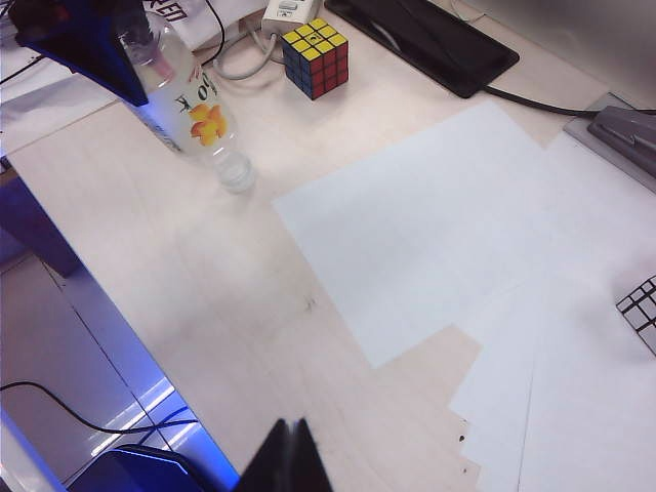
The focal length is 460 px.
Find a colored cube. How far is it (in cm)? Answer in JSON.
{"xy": [315, 50], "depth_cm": 53.8}
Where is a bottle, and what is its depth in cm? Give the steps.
Pixel: (186, 112)
Edge pixels: (151, 127), (212, 81)
Apparent span = √((212 - 151)² + (127 - 81)²) = 76 px
Real span ≈ 6.3 cm
Depth = focal length · real span / apparent span = 460 · 6.3 / 76 = 38.1 cm
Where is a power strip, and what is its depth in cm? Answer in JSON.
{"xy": [294, 17], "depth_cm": 59.2}
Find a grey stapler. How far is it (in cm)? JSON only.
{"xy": [627, 130], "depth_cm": 50.6}
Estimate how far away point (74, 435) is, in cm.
111.2
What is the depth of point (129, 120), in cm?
56.8
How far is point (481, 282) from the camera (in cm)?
45.3
